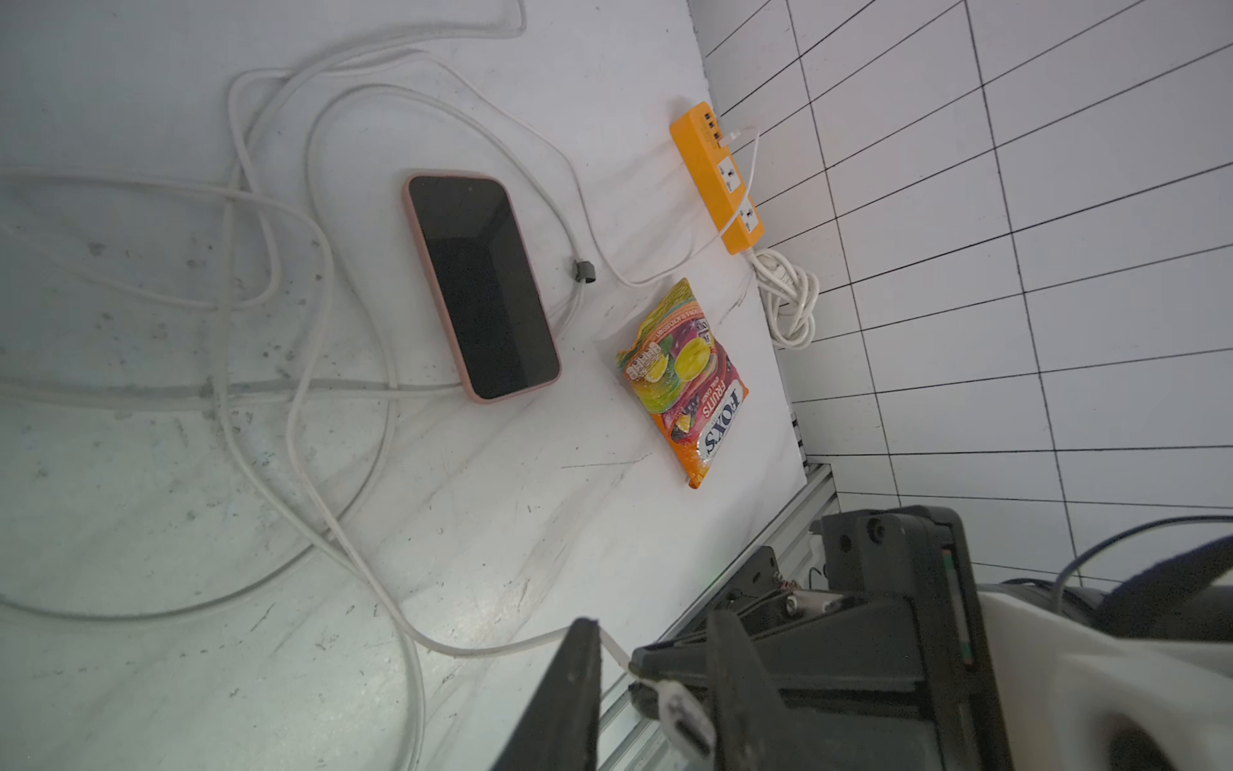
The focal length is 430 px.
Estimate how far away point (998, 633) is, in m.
0.12
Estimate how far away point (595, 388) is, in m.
0.37
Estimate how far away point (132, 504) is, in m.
0.19
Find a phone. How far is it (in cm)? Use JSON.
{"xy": [483, 286], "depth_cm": 30.3}
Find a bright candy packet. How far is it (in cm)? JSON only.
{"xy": [687, 380], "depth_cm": 40.9}
